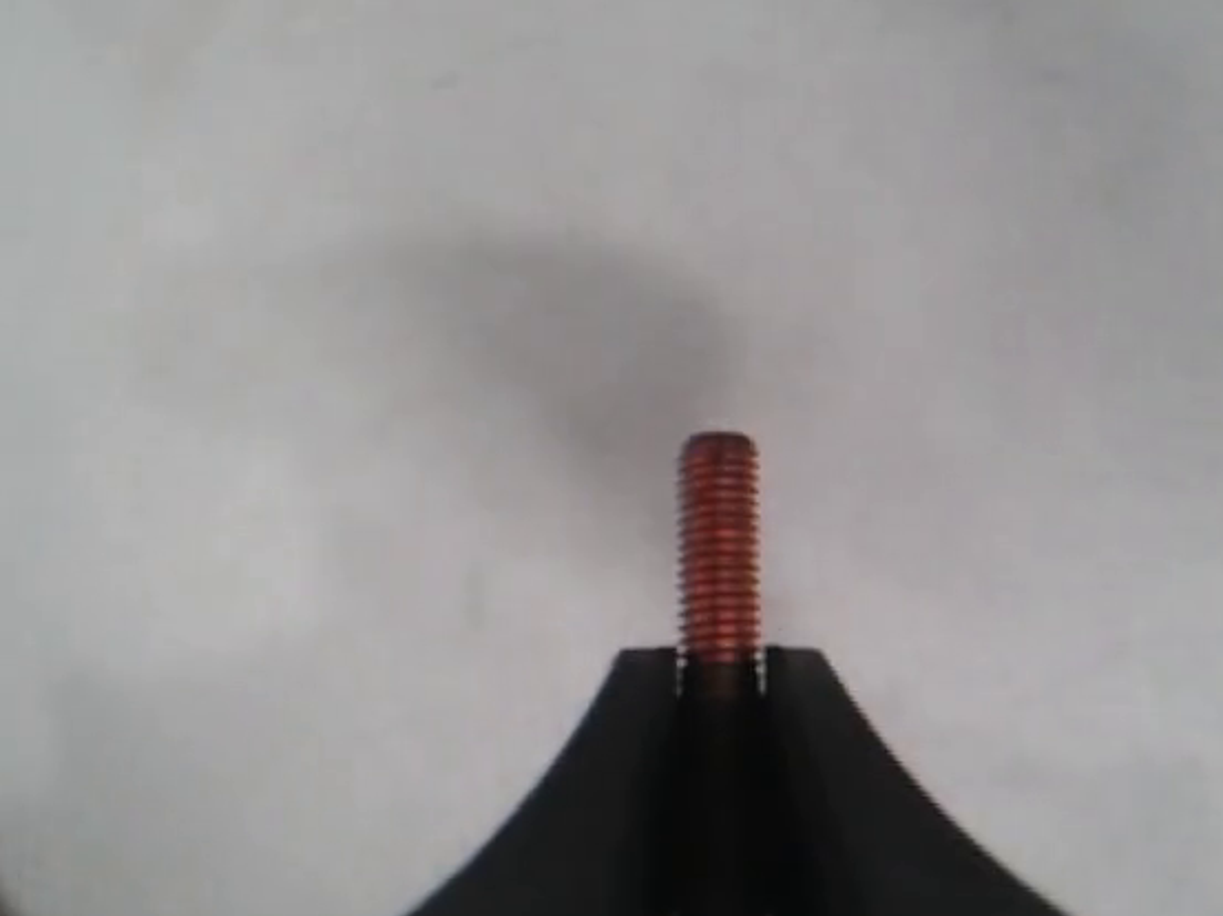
<question>What's the range from the camera to the orange bolt in metres?</question>
<answer>approx. 0.108 m</answer>
<question>longest dimension the orange bolt
Use metres.</question>
<answer>approx. 0.023 m</answer>
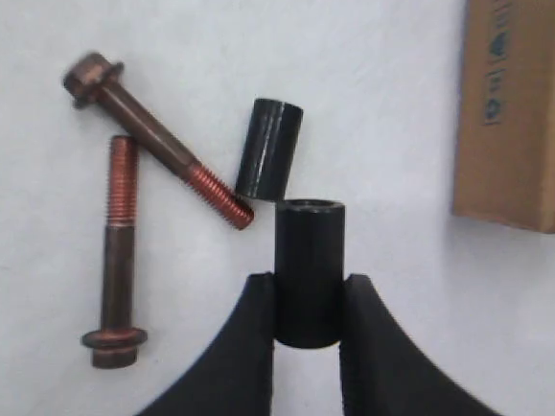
<question>What's the range from the camera to the loose sleeve at (269,149) in metres?</question>
<answer>approx. 0.160 m</answer>
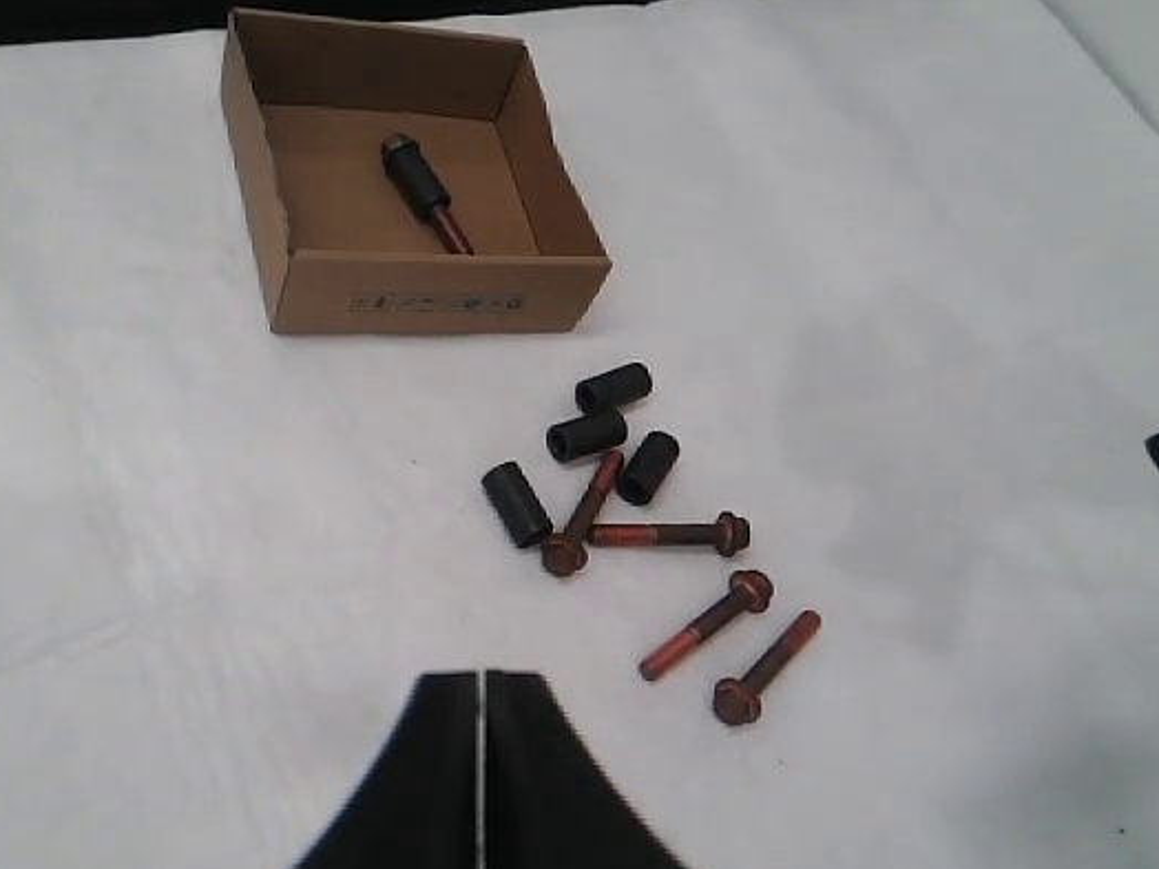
<question>What's the range from the camera to the box in metres?</question>
<answer>approx. 0.464 m</answer>
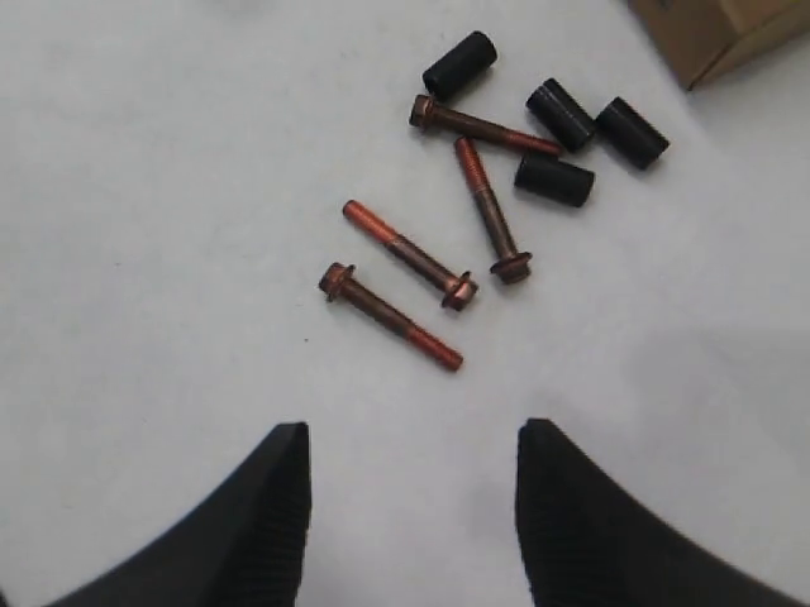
<question>What's the range from the camera to the bolts in metres?</question>
<answer>approx. 0.283 m</answer>
